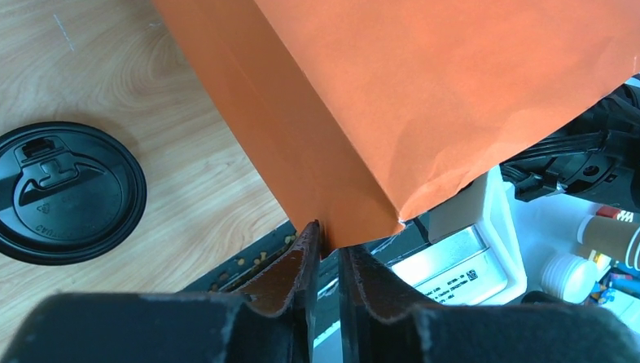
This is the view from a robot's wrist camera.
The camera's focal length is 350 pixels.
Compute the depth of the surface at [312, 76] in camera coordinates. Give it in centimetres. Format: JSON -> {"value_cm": 10.9}
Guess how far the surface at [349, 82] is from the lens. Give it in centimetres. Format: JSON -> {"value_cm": 10.8}
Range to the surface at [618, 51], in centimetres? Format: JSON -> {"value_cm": 11.3}
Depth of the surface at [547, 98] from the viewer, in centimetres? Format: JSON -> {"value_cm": 10.8}
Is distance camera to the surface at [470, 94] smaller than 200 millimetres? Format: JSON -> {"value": true}
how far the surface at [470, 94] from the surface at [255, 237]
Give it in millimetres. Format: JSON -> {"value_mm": 271}
